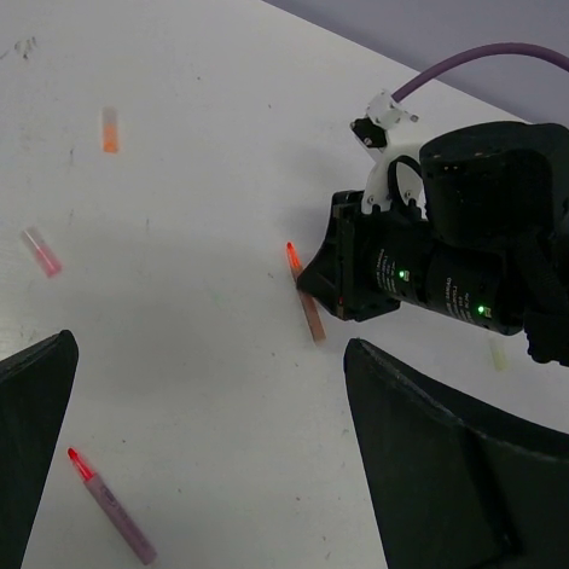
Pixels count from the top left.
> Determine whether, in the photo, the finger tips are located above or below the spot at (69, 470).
Above.
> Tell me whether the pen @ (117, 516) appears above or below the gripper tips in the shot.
Below.
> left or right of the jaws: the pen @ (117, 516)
Left.
